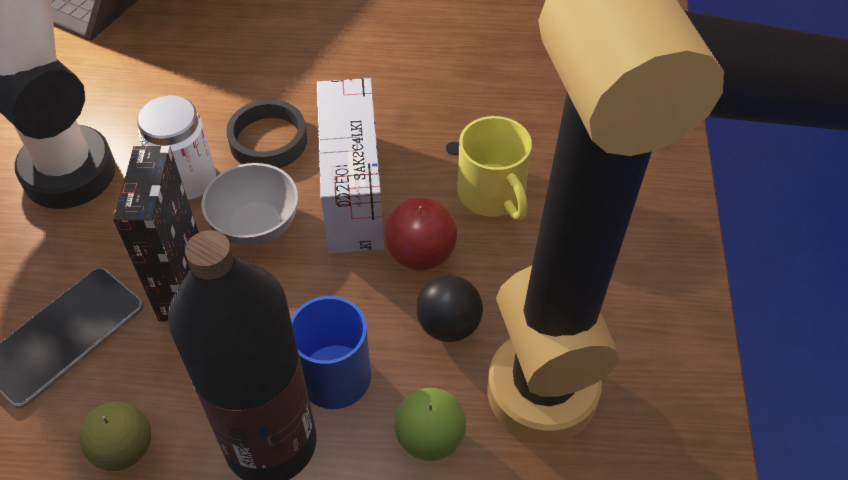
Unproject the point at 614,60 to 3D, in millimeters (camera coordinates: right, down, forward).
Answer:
(104, -98, 506)

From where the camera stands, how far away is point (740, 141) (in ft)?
6.495

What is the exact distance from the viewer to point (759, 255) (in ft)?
5.910

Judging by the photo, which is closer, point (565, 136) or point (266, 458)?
point (565, 136)

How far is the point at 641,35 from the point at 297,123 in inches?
25.70

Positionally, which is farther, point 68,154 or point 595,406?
point 68,154

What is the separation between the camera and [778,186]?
1.905 metres

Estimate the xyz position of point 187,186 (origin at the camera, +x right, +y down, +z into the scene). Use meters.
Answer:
(-0.262, -0.059, 1.024)

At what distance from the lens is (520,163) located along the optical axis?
0.975 m

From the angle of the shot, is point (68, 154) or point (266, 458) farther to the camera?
point (68, 154)

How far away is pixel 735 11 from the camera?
2.231m

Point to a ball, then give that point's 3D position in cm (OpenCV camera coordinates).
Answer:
(449, 308), at (2.5, 6.6, 88.9)

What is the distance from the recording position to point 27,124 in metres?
0.929

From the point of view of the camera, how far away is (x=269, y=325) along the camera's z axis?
66.9cm

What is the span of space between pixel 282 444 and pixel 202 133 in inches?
14.75

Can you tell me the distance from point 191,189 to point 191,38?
0.916 feet

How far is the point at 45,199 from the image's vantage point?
3.361ft

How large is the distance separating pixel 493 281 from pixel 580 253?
1.057 feet

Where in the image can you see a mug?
(497, 151)
